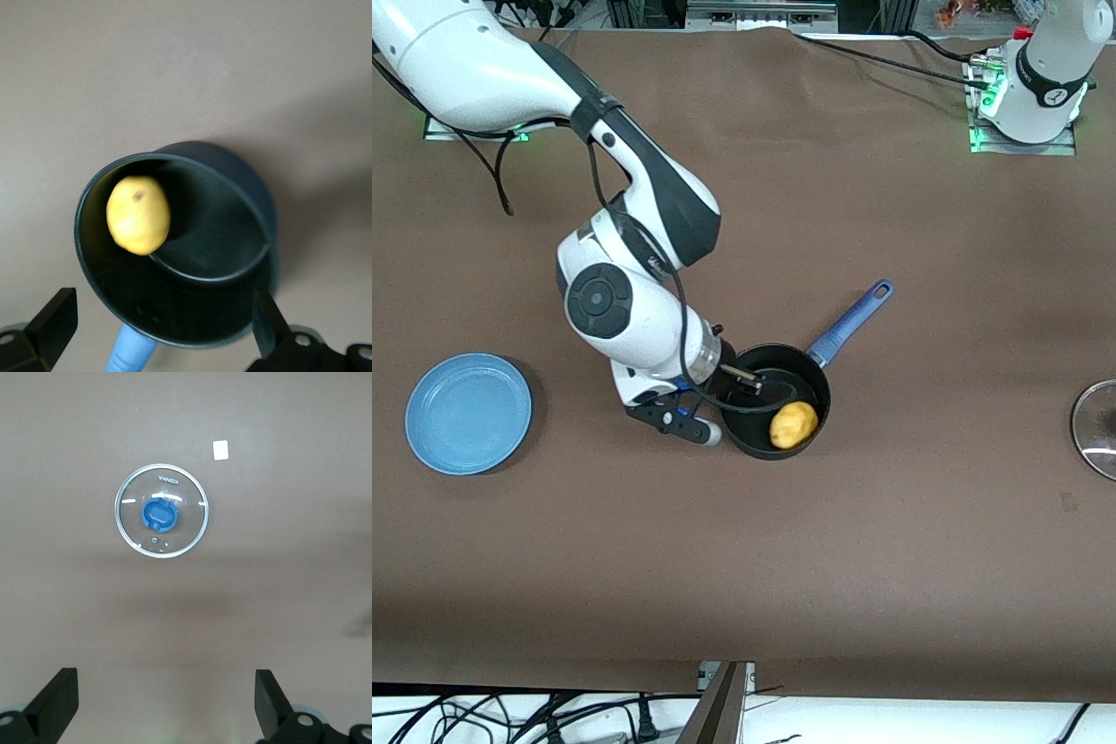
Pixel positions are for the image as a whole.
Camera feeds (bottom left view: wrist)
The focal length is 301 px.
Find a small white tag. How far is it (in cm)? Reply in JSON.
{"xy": [221, 449], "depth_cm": 53.1}
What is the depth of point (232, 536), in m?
0.564
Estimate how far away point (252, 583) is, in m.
0.584
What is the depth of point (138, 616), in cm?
60.2
